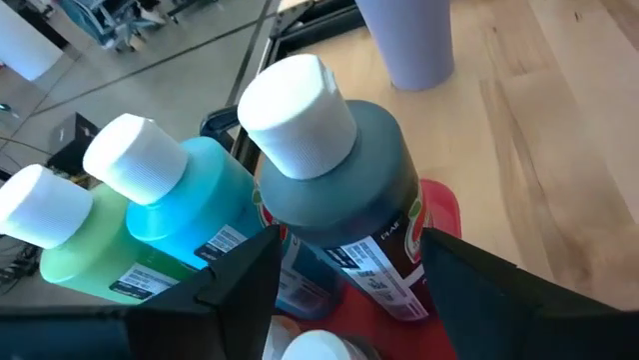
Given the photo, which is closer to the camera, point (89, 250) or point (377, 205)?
point (377, 205)

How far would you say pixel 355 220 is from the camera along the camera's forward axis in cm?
9.2

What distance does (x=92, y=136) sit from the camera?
2.621 meters

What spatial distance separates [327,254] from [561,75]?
247 millimetres

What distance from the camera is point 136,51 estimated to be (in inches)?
140.10

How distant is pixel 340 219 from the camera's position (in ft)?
0.297

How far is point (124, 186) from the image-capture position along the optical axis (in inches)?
4.34

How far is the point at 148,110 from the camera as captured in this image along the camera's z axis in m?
2.597

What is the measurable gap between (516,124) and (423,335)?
0.163 m

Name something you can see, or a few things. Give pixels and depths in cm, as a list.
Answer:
- upright dark-green white-capped bottle (343, 195): 9.0 cm

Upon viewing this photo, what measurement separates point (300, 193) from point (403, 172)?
0.032 m

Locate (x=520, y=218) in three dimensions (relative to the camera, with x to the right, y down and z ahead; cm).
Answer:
(12.3, 2.2, 19.9)

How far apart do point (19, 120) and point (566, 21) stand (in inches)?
217.96

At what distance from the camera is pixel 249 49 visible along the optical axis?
2429mm

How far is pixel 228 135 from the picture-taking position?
0.358 meters

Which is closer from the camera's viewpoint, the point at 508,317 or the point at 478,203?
the point at 508,317

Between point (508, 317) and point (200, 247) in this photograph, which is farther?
point (200, 247)

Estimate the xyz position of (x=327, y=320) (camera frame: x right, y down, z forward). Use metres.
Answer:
(0.004, 0.090, 0.212)
